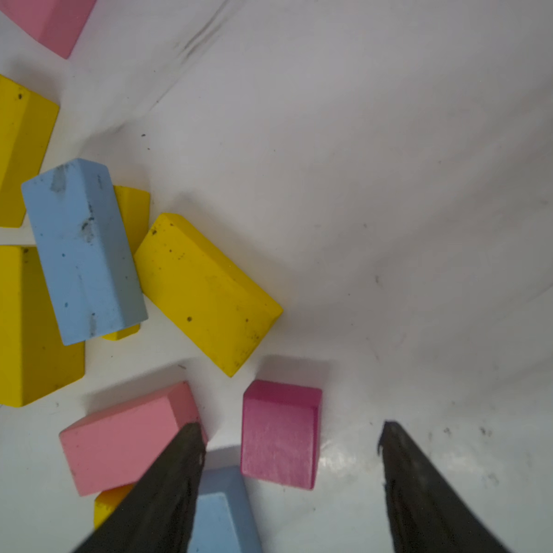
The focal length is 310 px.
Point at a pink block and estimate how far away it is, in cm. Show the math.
Position in the image: (112, 444)
Edges: (68, 464), (199, 417)
Apparent size = √((199 − 68)² + (464 − 417)²) = 139 px
Physical size ≈ 6.3 cm
Depth = focal length × physical size ÷ apparent size = 310 × 6.3 ÷ 139 = 14.1 cm
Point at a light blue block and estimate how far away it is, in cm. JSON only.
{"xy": [87, 263], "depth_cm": 11.4}
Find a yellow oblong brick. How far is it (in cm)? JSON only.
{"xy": [10, 118], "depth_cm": 13.6}
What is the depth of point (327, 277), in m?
0.13
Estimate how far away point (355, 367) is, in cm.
12.6
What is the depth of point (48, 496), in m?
0.16
